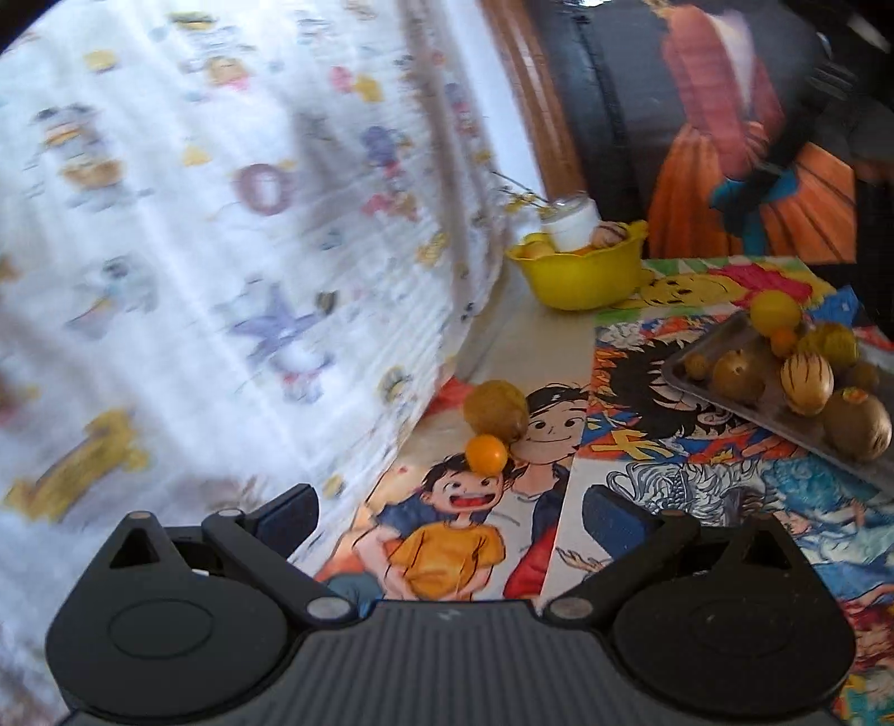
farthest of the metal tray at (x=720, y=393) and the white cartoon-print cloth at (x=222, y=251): metal tray
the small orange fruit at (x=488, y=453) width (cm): 3.5
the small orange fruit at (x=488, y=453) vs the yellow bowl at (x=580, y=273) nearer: small orange fruit
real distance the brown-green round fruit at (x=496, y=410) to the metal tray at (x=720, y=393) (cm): 19.5
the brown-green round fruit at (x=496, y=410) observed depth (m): 0.335
